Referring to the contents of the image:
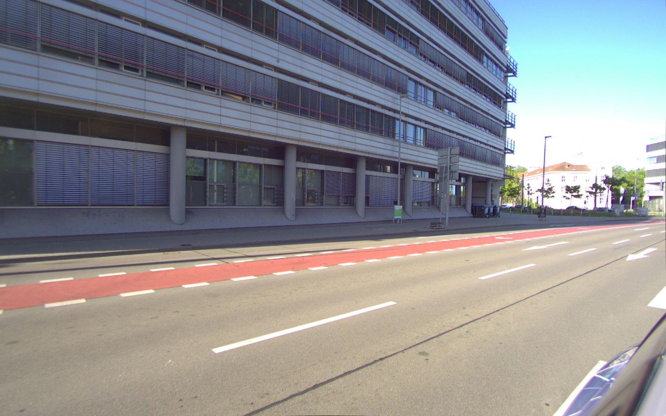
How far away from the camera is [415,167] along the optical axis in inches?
1136

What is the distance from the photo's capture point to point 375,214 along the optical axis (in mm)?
23833

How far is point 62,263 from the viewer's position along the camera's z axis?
859 centimetres

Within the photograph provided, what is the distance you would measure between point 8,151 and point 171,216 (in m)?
5.42

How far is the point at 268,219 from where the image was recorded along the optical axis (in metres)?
17.4

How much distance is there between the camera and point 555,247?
41.5 feet

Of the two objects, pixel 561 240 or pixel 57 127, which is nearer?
pixel 57 127

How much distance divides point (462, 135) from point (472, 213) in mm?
8145

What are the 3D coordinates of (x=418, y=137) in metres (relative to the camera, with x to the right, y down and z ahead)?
(6.86, -4.92, 26.38)

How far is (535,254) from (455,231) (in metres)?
9.44

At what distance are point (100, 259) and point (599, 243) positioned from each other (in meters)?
18.0

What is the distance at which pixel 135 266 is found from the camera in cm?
831

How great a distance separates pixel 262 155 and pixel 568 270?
13974 millimetres

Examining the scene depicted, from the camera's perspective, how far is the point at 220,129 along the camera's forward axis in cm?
1497

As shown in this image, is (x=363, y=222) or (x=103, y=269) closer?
(x=103, y=269)

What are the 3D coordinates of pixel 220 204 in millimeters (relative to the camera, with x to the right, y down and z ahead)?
(-5143, 21, 16374)

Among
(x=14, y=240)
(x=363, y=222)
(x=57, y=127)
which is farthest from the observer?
(x=363, y=222)

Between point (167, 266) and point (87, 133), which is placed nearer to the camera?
point (167, 266)

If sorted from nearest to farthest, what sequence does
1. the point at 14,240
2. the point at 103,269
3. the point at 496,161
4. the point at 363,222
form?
the point at 103,269
the point at 14,240
the point at 363,222
the point at 496,161

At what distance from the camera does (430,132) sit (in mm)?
28019

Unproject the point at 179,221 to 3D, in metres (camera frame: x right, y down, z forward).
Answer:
(-6.15, 0.68, 14.17)

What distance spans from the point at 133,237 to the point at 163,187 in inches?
102

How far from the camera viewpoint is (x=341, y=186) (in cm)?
2204
